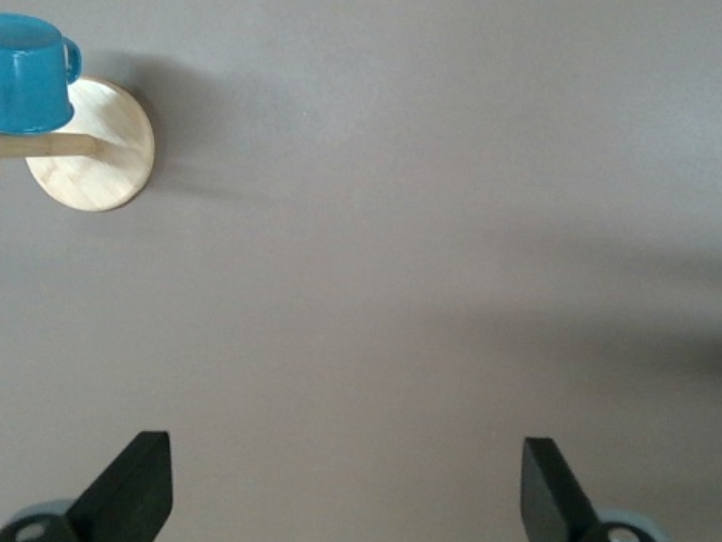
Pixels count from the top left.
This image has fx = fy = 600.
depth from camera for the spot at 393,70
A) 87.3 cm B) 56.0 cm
B
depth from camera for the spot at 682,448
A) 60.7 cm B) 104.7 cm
A
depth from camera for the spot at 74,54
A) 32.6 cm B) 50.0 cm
B
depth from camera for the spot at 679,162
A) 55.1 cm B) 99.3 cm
A
